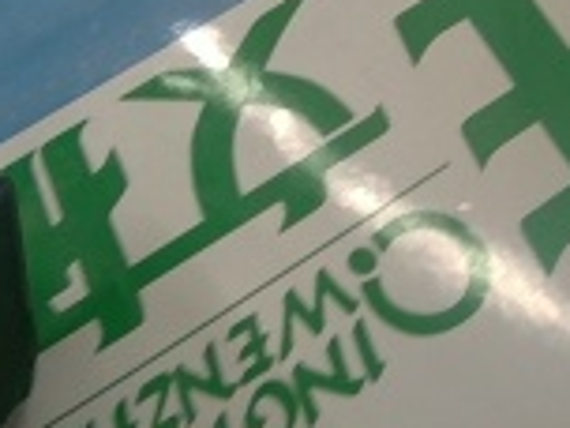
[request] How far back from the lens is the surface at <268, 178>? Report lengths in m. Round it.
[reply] 0.11 metres
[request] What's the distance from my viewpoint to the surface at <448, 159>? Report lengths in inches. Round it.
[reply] 4 inches
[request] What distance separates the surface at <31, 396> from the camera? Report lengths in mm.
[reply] 90 millimetres
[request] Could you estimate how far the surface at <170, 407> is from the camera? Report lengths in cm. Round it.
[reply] 9 centimetres
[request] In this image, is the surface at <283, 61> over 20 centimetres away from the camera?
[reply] no
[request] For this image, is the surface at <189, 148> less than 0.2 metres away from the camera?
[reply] yes
